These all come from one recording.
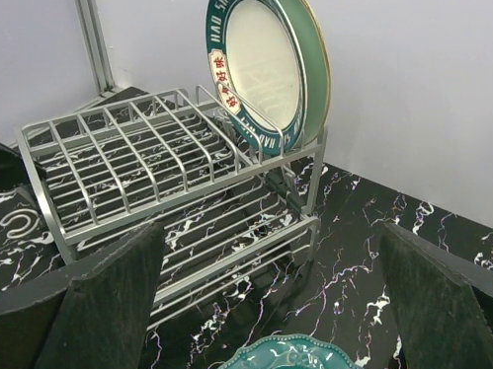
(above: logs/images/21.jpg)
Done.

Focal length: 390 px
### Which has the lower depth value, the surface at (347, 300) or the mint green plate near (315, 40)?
The mint green plate near (315, 40).

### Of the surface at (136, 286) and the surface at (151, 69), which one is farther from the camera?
The surface at (151, 69) is further.

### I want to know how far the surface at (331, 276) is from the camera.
About 56.0 centimetres from the camera.

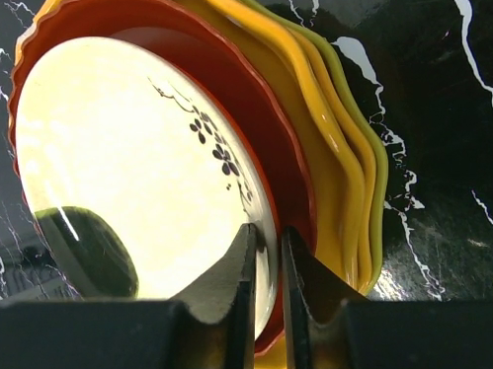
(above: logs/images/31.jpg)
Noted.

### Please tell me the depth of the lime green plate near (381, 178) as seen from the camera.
It's about 14.6 centimetres away.

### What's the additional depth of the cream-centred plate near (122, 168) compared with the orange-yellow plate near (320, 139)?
About 6.6 centimetres further away.

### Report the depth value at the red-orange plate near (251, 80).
Roughly 13.4 centimetres from the viewpoint.

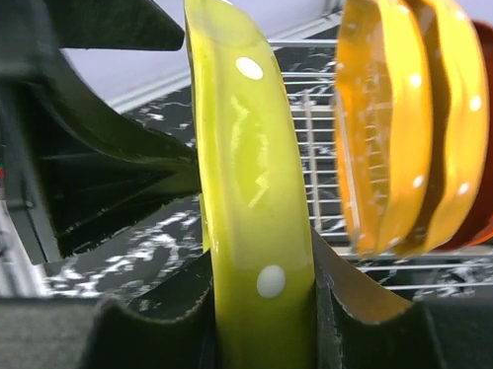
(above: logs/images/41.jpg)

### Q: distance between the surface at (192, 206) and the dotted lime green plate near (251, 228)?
~47.2 centimetres

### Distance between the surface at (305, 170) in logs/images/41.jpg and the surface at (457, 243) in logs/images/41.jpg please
Estimated: 33.4 centimetres.

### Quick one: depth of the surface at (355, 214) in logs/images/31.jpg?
12.8 centimetres, roughly.

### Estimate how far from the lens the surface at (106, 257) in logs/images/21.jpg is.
Looks like 10.9 centimetres.

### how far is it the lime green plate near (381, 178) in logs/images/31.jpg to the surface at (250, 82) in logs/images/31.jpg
Looks like 6.2 centimetres.

